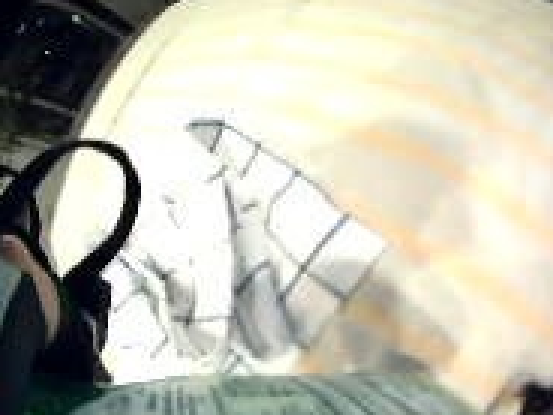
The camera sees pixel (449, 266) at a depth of 12.9 cm.
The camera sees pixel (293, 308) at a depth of 16.6 cm.
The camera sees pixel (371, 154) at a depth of 17.5 cm.
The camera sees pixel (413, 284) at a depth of 13.7 cm.
